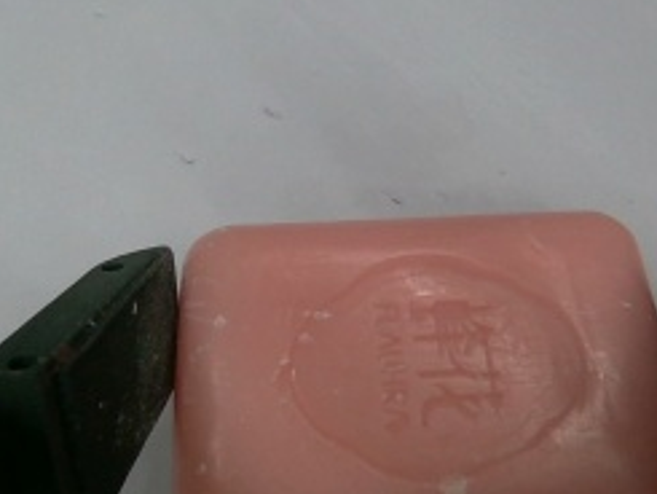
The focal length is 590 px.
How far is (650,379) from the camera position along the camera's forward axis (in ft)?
0.258

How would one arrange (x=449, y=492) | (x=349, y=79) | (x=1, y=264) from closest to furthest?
(x=449, y=492) < (x=1, y=264) < (x=349, y=79)

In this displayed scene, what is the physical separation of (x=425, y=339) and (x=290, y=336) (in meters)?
0.019

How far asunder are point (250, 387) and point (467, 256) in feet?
0.118

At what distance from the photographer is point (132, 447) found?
79 millimetres

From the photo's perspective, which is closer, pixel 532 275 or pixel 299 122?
pixel 532 275

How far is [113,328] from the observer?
0.074 m

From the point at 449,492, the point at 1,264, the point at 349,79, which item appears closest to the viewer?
the point at 449,492

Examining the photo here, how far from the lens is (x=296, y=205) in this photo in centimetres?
13.0

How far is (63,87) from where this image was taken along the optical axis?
14.4cm

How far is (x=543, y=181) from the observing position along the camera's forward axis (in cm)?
13.2

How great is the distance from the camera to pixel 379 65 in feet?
0.481

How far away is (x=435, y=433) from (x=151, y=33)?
124 mm

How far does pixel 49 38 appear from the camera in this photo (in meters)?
0.151

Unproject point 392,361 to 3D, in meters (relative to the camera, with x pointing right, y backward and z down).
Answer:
(0.009, -0.079, 0.016)

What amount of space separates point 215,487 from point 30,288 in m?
0.071

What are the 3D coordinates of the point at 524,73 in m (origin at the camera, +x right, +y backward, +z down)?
(0.050, -0.145, -0.044)

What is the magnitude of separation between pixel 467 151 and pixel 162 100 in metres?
0.074

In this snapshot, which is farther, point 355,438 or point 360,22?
point 360,22

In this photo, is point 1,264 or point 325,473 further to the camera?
point 1,264

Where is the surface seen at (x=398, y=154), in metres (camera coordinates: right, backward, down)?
(0.016, -0.136, -0.022)

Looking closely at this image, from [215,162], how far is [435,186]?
0.050 meters

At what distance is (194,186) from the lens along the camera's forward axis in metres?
0.133
